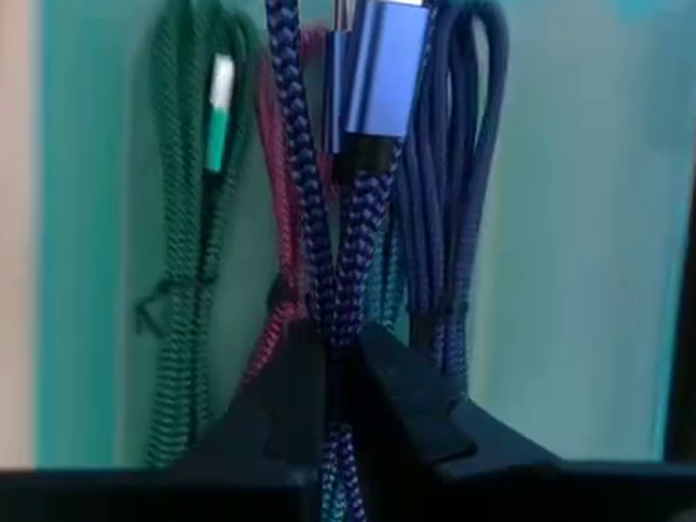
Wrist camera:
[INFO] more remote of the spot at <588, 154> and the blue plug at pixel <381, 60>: spot at <588, 154>
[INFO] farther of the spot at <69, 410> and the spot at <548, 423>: spot at <548, 423>
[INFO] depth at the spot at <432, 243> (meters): 0.15
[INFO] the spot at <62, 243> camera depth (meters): 0.16
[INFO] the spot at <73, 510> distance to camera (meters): 0.03
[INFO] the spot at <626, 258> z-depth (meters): 0.22
